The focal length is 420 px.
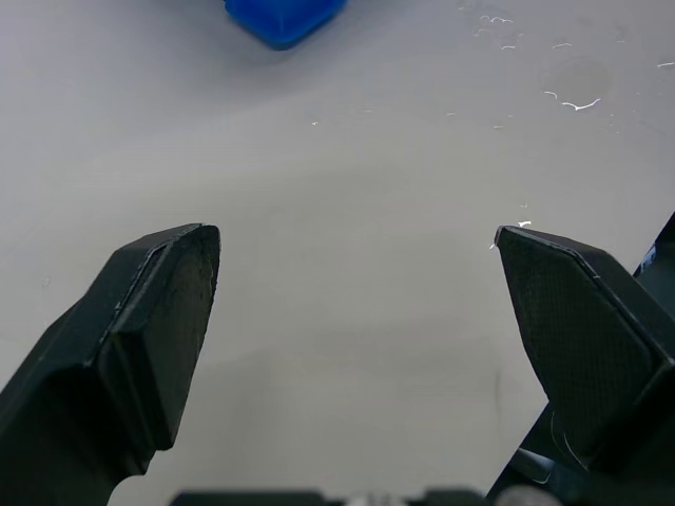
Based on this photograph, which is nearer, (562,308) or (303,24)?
(562,308)

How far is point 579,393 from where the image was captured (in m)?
0.069

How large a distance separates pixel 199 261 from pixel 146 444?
1.33 inches

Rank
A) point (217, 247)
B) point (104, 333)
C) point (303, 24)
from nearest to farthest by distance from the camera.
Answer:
point (104, 333) → point (217, 247) → point (303, 24)

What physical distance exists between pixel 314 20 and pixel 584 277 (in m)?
0.177

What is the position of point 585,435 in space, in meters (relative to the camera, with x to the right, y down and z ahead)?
(0.041, 0.031, 0.067)

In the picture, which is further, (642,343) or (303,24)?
(303,24)

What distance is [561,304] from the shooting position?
7.4cm

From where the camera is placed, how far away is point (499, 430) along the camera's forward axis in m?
0.131

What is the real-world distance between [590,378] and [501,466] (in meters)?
0.080

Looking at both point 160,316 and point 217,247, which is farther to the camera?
point 217,247

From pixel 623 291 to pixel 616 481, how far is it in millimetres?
29

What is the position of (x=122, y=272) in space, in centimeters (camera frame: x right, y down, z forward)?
(-3.4, 0.4, 6.6)

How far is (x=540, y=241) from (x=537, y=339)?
0.77 inches

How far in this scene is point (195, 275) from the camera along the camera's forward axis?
8.1cm

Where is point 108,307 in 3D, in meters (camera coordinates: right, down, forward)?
(-0.034, 0.008, 0.060)

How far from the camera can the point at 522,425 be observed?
132mm

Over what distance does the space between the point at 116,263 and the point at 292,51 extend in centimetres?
17.7

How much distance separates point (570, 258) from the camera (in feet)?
0.237

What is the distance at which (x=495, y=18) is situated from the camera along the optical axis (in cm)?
22.9

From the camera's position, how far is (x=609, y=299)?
6.3cm

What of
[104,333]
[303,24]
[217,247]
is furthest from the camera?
[303,24]

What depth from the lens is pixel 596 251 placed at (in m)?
0.072
